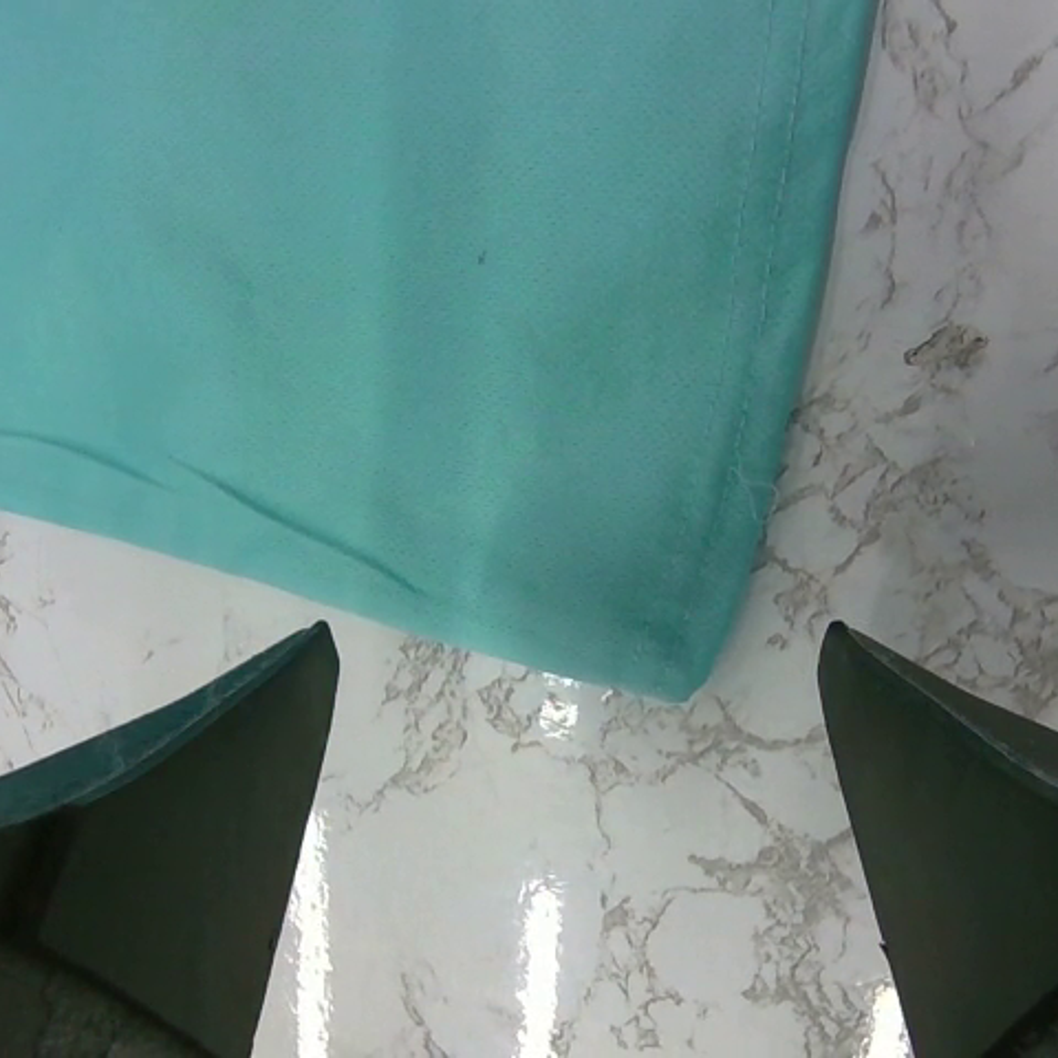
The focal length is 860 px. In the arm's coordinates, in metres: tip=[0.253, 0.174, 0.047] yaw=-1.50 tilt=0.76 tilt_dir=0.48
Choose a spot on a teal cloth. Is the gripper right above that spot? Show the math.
Teal cloth: at (397, 309)
Going straight down, the gripper lands at: (635, 601)
Offset right in the picture ≈ -0.054 m
Offset up in the picture ≈ 0.061 m
Picture right, in the arm's axes = (cos(yaw), sin(yaw)) = (cos(-1.50), sin(-1.50)) = (0.071, -0.997)
Picture up, in the arm's axes = (-sin(yaw), cos(yaw)) = (0.997, 0.071)
Move = offset right × picture right + offset up × picture up = -0.054 × (0.071, -0.997) + 0.061 × (0.997, 0.071) = (0.057, 0.058) m
Target = tip + move = (0.253, 0.174) + (0.057, 0.058) = (0.310, 0.232) m
Length of the move = √(0.057² + 0.058²) = 0.081 m
Lined up (within 0.02 m)? 0.081 ≥ 0.02, so no
